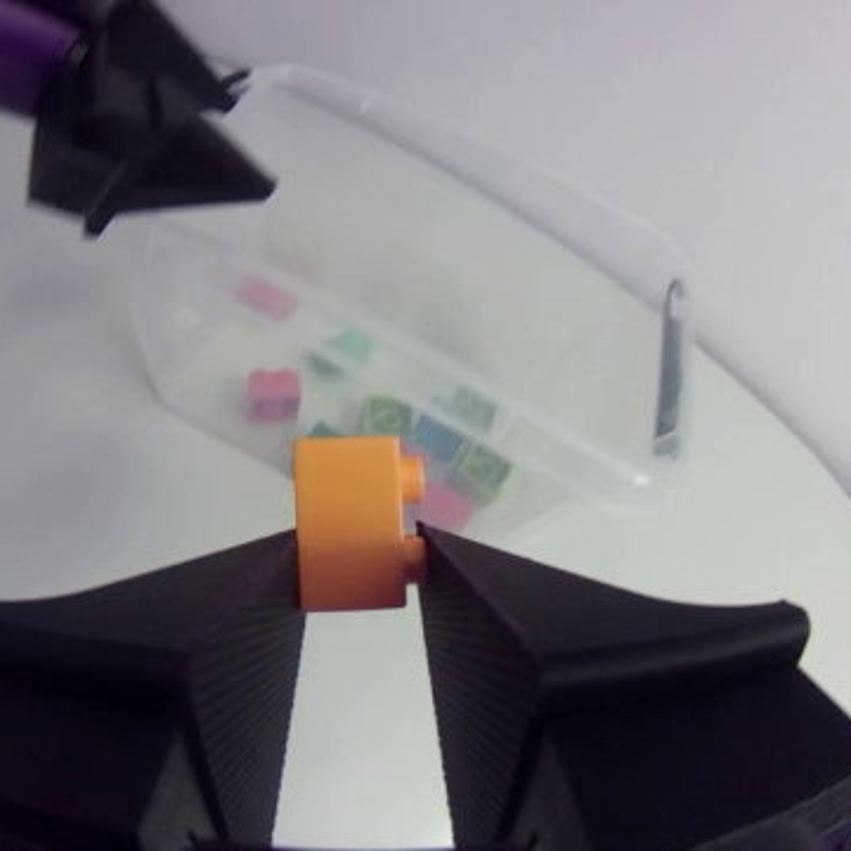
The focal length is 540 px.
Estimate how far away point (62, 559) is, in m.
0.264
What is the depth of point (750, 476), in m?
0.424
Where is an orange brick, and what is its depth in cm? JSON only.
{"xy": [351, 521], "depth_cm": 9.2}
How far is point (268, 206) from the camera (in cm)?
36.5
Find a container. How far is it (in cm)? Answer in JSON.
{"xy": [417, 263], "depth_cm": 35.1}
